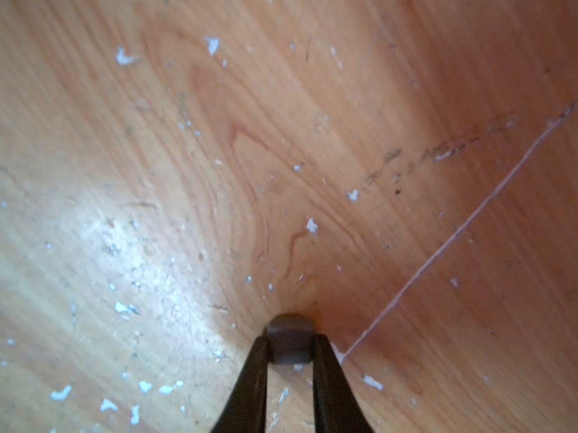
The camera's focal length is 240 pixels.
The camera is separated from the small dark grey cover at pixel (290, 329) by 0.09m.
